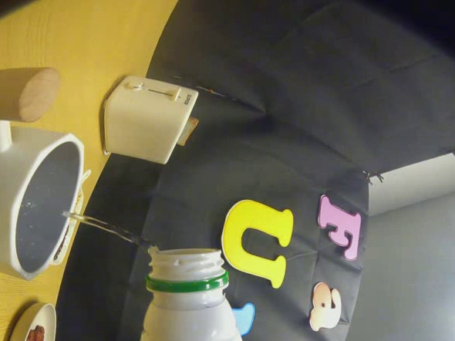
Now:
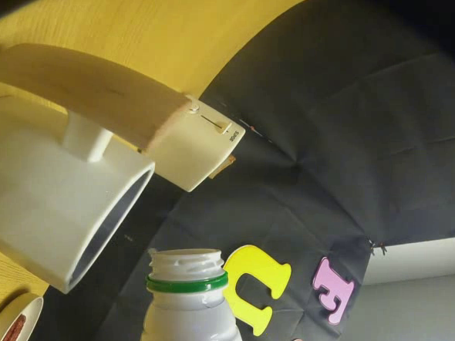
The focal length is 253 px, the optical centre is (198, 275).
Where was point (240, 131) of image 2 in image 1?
[192, 94]
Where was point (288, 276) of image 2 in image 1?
[292, 221]
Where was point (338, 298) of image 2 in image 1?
[348, 232]
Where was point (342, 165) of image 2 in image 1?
[311, 104]
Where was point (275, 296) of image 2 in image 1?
[284, 244]
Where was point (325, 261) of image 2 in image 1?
[324, 199]
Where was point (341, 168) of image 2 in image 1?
[310, 107]
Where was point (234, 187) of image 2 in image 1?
[211, 149]
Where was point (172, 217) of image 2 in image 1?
[158, 193]
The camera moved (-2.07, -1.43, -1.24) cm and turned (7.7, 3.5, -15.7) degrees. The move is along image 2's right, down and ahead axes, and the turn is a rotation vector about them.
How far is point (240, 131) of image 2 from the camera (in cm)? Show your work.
Same point in image 1: (192, 94)
Lens distortion: too large to triangulate
Depth ≈ 44.7 cm
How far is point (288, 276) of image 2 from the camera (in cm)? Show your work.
Same point in image 1: (292, 221)
Lens distortion: too large to triangulate
Depth ≈ 108.9 cm
